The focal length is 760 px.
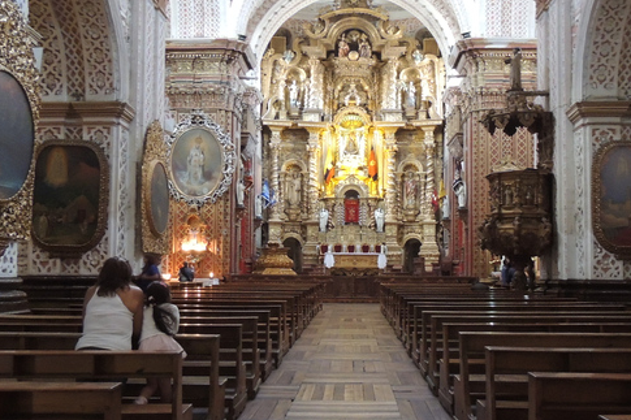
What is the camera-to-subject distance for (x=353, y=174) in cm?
3011

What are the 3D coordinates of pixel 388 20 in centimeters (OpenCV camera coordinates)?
(274, -713, 2835)

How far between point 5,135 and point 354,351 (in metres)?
4.29

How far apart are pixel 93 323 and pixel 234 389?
4.96 ft

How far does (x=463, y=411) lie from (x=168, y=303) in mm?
1747

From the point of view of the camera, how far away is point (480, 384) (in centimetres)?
456

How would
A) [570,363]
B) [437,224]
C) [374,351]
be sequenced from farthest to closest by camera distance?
[437,224] > [374,351] > [570,363]

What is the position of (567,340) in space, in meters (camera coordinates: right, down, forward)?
(1.33, 0.68, 4.00)

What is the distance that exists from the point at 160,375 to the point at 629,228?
7.68 metres

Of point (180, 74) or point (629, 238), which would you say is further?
point (180, 74)

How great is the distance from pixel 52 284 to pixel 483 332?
6.82 metres

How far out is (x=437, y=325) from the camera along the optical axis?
5980mm

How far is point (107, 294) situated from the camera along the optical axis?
12.6 ft

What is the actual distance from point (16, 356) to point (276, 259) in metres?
15.5

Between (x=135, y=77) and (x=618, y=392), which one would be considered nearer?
(x=618, y=392)

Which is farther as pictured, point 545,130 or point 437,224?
point 437,224

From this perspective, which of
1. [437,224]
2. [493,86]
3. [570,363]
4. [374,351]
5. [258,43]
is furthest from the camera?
[437,224]

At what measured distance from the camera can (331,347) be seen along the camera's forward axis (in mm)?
8976

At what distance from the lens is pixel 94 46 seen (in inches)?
392

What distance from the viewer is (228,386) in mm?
5117

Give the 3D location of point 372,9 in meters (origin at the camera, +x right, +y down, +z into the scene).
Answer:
(2.10, -7.34, 27.69)

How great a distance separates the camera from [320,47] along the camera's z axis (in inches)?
1166

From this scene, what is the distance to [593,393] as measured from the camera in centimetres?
254
